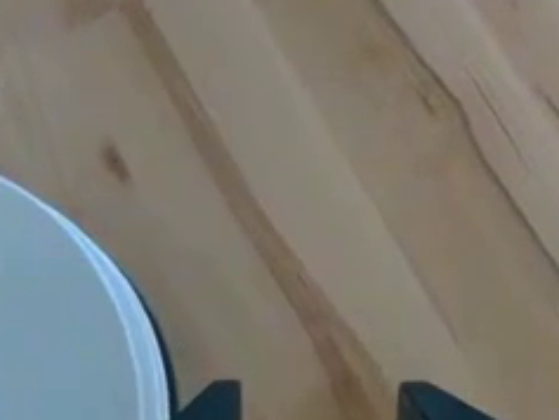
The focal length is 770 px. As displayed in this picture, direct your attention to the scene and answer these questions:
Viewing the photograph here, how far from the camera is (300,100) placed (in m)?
0.36

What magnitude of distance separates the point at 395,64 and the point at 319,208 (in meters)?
0.08

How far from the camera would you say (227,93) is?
1.196ft

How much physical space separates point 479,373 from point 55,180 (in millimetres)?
210

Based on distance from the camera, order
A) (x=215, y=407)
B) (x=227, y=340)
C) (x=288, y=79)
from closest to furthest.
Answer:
1. (x=215, y=407)
2. (x=227, y=340)
3. (x=288, y=79)

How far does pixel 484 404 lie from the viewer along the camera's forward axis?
12.90 inches

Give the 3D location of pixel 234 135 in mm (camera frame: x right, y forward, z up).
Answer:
(-21, 359, 34)

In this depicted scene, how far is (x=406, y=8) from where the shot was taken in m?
0.37

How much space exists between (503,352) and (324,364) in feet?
0.26

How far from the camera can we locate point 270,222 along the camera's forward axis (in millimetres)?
349

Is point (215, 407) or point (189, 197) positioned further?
point (189, 197)

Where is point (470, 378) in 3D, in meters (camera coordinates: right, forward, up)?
(0.083, 0.330, -0.073)

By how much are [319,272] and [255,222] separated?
0.120 ft

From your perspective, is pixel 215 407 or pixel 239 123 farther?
pixel 239 123

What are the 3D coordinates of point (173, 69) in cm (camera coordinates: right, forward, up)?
(-5.0, 36.8, 6.5)

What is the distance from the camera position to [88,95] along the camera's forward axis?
0.36 meters

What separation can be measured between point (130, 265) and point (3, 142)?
0.09 meters

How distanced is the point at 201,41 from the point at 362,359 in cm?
16.6

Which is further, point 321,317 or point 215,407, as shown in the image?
point 321,317

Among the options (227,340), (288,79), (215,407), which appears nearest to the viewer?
(215,407)

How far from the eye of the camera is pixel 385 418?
32.7cm

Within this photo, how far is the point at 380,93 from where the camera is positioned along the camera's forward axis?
1.192ft

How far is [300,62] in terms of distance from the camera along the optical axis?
36.8cm
